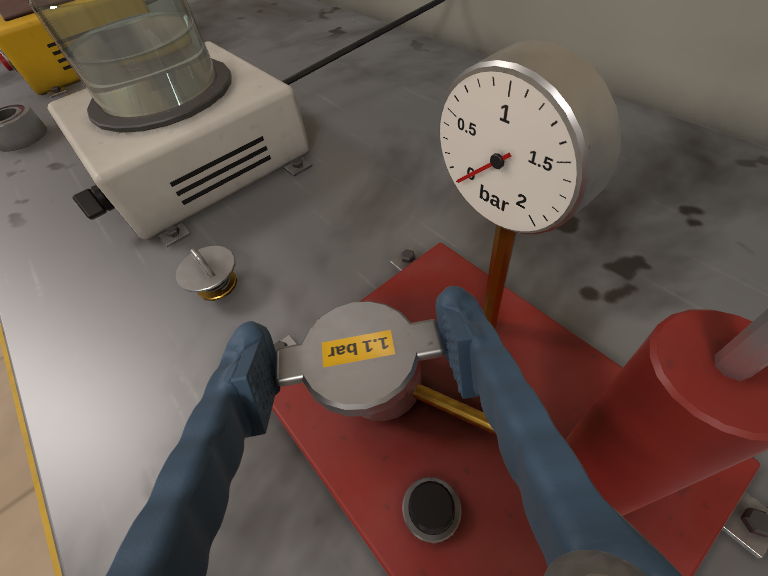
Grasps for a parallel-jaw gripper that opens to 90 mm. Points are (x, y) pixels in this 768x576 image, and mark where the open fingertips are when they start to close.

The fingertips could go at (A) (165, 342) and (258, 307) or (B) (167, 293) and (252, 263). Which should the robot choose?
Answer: B

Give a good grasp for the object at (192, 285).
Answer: [[171, 297], [246, 254]]

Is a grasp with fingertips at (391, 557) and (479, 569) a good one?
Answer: No

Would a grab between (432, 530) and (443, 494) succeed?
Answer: No

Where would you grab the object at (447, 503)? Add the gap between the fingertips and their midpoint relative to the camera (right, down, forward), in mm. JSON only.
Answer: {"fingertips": [[392, 509], [473, 510]], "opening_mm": 47, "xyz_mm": [28, 128, 231]}

